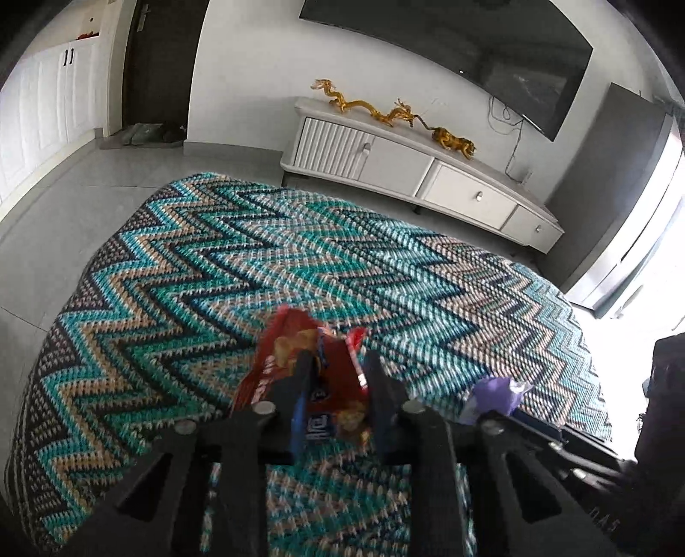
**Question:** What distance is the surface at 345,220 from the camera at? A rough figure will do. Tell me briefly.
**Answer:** Close to 233 mm.

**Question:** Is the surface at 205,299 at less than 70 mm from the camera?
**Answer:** no

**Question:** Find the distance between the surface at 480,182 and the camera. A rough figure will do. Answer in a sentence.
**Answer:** The camera is 1084 mm from the surface at 480,182.

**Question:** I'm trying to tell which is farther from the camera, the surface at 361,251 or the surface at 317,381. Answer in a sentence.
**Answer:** The surface at 361,251, it's more distant.

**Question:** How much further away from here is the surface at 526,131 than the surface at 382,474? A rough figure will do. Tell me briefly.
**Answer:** by 960 mm

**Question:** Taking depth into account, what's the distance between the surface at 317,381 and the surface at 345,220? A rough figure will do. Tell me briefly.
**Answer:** 165 mm or so.

